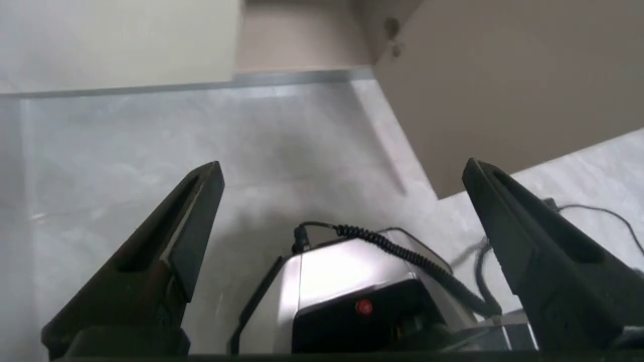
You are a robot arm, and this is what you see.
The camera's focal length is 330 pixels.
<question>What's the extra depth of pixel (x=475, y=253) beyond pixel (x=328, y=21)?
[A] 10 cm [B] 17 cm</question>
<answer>B</answer>
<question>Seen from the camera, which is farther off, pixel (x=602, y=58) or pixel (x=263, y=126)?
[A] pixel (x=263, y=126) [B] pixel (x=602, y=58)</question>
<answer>A</answer>
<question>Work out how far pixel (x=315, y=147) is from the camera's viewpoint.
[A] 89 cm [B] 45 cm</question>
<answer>A</answer>
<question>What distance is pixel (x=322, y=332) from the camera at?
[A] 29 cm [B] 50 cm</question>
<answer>B</answer>
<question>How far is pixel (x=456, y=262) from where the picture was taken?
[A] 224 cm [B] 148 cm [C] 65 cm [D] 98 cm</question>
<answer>D</answer>
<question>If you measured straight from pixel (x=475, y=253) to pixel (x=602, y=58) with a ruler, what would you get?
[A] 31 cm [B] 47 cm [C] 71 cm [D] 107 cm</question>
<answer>C</answer>
